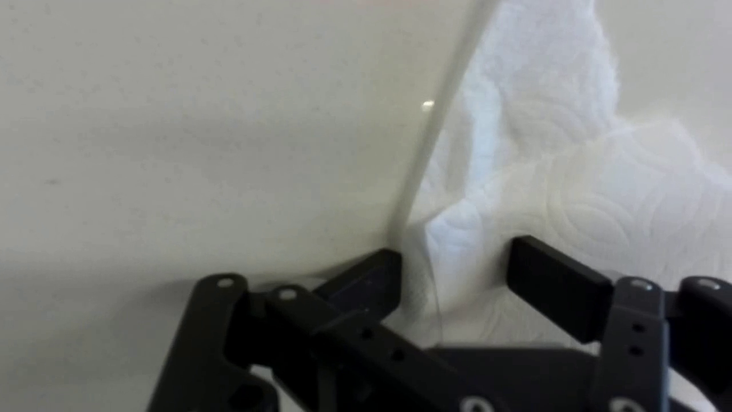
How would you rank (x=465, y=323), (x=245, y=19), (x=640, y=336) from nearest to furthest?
(x=640, y=336)
(x=245, y=19)
(x=465, y=323)

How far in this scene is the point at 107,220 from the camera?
12.1 centimetres

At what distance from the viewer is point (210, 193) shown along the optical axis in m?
0.125

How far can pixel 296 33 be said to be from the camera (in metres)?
0.116

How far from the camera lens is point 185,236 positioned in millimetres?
128

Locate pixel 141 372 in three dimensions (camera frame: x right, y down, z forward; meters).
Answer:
(-0.076, 0.055, 0.141)

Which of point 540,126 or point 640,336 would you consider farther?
point 540,126

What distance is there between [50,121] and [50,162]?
11 mm

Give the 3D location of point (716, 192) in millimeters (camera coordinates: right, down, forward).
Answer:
(141, -6, 170)

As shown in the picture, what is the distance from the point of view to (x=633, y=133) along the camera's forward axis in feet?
0.496

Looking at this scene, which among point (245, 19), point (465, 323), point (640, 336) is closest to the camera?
point (640, 336)

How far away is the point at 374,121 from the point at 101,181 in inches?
3.14

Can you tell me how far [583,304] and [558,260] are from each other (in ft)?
0.083

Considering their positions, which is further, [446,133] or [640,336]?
[446,133]

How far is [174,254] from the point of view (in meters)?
0.129

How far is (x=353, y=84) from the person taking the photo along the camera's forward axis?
0.124 metres

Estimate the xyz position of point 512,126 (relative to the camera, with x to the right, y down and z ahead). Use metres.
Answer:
(0.048, -0.027, 0.140)

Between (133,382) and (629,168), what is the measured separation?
0.629ft

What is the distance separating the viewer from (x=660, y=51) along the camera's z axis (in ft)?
0.471

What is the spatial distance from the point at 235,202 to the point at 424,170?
6.0 cm

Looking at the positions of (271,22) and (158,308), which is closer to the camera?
(271,22)

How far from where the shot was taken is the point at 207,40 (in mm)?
111

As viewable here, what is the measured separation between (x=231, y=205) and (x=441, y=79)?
7.5 cm
